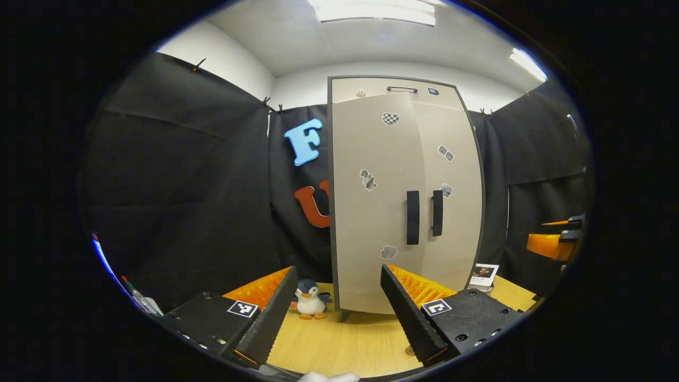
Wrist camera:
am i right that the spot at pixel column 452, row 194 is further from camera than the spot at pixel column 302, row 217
No.
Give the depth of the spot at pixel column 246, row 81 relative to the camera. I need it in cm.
In this image, the depth of the spot at pixel column 246, row 81 is roughly 106.0 centimeters.
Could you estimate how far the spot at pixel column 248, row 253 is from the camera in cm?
The spot at pixel column 248, row 253 has a depth from the camera of 90.8 centimeters.
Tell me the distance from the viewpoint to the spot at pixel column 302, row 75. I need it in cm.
The range from the camera to the spot at pixel column 302, row 75 is 141.2 centimeters.
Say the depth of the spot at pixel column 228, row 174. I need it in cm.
The scene depth at the spot at pixel column 228, row 174 is 78.9 centimeters.
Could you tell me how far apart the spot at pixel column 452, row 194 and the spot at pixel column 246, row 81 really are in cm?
The distance of the spot at pixel column 452, row 194 from the spot at pixel column 246, row 81 is about 182.0 centimeters.
